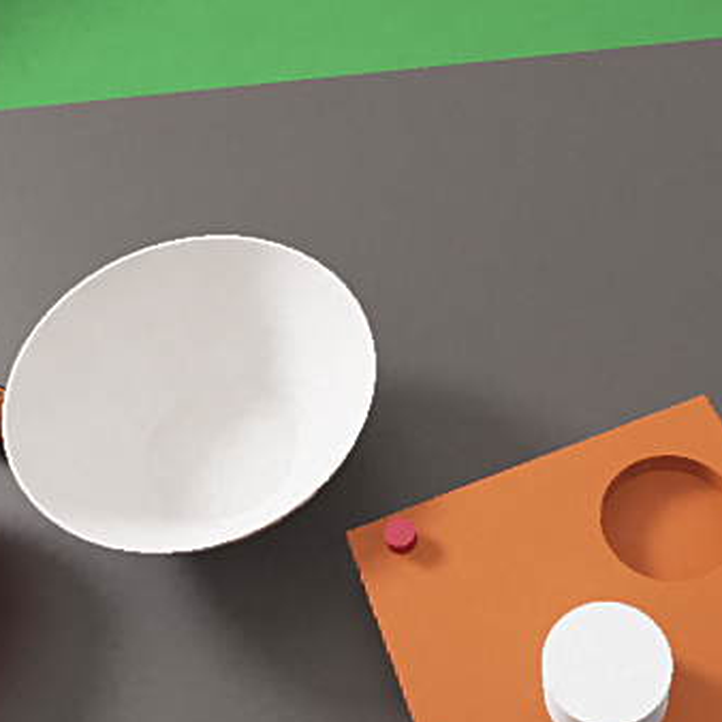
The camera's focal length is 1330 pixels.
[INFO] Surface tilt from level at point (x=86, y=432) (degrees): 51
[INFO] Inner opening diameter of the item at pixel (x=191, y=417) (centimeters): 13.0
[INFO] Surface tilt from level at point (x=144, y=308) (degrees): 55
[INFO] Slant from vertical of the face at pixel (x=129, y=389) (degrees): 41
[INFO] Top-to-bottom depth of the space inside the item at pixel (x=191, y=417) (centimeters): 4.9
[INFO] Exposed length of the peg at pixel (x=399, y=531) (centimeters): 0.7
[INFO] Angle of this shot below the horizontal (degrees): 55
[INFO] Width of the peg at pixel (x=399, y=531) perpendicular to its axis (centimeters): 1.0
